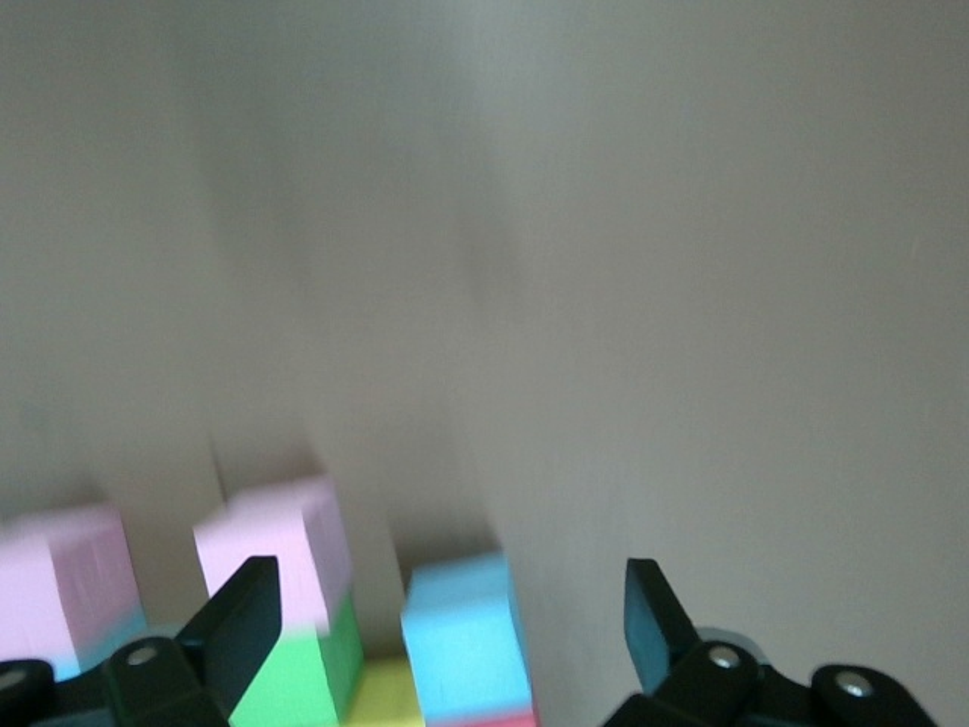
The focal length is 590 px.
Query: Would a sideways shift to the camera's right take the gripper away from or toward the pink block at pixel (68, 589)?
Result: Away from.
Query: Say the green block at pixel (305, 685) is blown leftward. Does it drift toward the middle or the edge of the image?
Result: The edge.
Query: If the photo were rotated a quarter turn counterclockwise, would the green block at pixel (305, 685) end up nearer the bottom or top?
Result: Bottom.
Query: If the gripper moved a little to the right in this view, would it get closer to the pink block at pixel (68, 589)?
Result: No.
